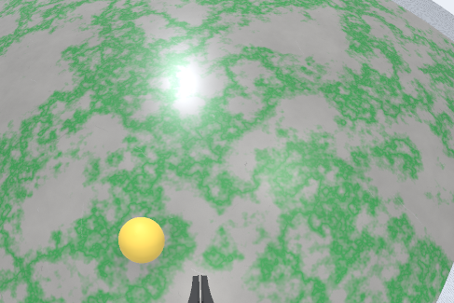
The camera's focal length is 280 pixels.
Prompt: How far forward is the ball, measured from the fingertips along where the gripper points in millimeters? A rough figure will do. Return JSON.
Response: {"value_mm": 57}

Prompt: What's the offset between my fingertips and the surface at (184, 112), per axis of my own frame in millimeters? A rough figure will do. Return JSON. Positive means right and up and forward.
Response: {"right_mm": -15, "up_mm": 99, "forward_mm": 186}

Prompt: Is the ball to the gripper's left or to its right? Return JSON.
Response: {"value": "left"}

